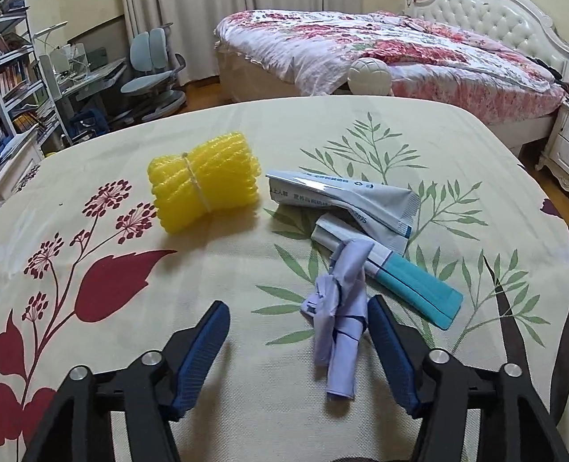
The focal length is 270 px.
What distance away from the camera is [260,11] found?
56.58 inches

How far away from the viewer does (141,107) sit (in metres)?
1.989

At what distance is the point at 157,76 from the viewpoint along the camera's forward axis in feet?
5.758

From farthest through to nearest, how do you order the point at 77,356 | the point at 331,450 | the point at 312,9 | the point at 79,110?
the point at 312,9 > the point at 79,110 > the point at 77,356 > the point at 331,450

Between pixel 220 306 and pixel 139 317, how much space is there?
6.3cm

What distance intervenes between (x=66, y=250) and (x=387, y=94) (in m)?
0.600

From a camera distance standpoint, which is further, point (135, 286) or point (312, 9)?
point (312, 9)

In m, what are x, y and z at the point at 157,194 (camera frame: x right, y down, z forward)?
(-0.071, -0.020, 0.140)

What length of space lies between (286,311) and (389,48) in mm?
673

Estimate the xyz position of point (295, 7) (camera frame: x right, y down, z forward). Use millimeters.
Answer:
(87, -2257, 2063)

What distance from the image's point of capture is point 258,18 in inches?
53.09

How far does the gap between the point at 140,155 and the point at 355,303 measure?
0.891ft

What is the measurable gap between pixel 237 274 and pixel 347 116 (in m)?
0.215

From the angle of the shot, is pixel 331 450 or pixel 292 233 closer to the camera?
pixel 331 450

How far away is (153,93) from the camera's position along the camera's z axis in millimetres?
1925

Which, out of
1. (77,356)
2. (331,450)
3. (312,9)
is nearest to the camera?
(331,450)

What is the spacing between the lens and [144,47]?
1.649m

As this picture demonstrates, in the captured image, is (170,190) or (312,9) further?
(312,9)

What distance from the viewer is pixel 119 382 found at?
0.062 m

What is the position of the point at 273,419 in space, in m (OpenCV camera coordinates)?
(-0.005, 0.081, 0.097)

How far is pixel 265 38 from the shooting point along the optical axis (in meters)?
0.837

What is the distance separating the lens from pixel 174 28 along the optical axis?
1.840m

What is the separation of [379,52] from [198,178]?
58.8 centimetres
